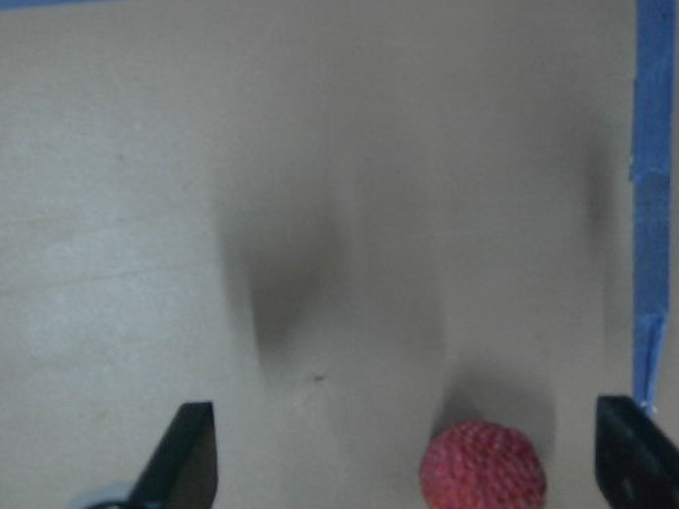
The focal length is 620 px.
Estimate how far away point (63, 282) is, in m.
0.161
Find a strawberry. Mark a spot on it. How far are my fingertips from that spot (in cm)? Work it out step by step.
Where the fingertips would meet: at (401, 413), depth ≈ 16.0 cm
Strawberry: at (482, 465), depth ≈ 15.5 cm
Forward = object depth - fingertip depth = 15.5 - 16.0 = -0.5 cm
Right of the fingertips ≈ 2.0 cm
Down from the fingertips ≈ 1.1 cm
Distance = sqrt(forward^2 + right^2 + down^2) = sqrt((-0.5)^2 + 2.0^2 + 1.1^2) = 2.3 cm
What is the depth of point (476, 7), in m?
0.154
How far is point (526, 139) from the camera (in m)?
0.161
